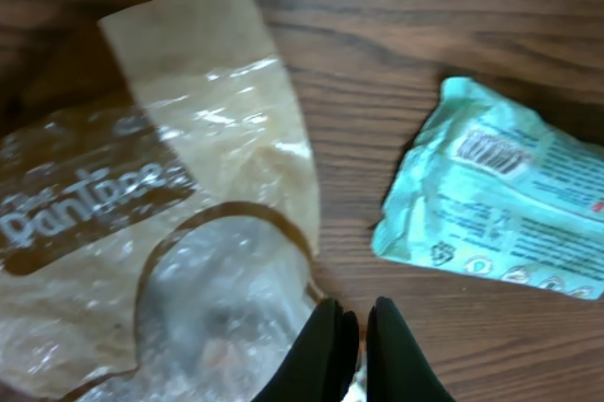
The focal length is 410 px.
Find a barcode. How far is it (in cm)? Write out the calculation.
Pixel: (486, 149)
Edges: (463, 141), (521, 164)
Span in pixels = sqrt((521 - 463)^2 + (164 - 141)^2) = 62 px
Real span ≈ 2.5 cm
Distance from the camera = focal length * real span / span in pixels = 410 * 2.5 / 62 = 16.5 cm
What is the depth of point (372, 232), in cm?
18.5
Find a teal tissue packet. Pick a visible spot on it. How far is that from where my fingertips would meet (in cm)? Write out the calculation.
Where the fingertips would meet: at (340, 320), depth ≈ 9.5 cm
Teal tissue packet: at (523, 206), depth ≈ 16.5 cm
Forward = object depth - fingertip depth = 16.5 - 9.5 = 7.0 cm
Right of the fingertips ≈ 7.3 cm
Down from the fingertips ≈ -2.1 cm
Straight-line distance = sqrt(forward^2 + right^2 + down^2) = sqrt(7.0^2 + 7.3^2 + (-2.1)^2) = 10.3 cm
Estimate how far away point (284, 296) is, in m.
0.173
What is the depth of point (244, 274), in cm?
16.5
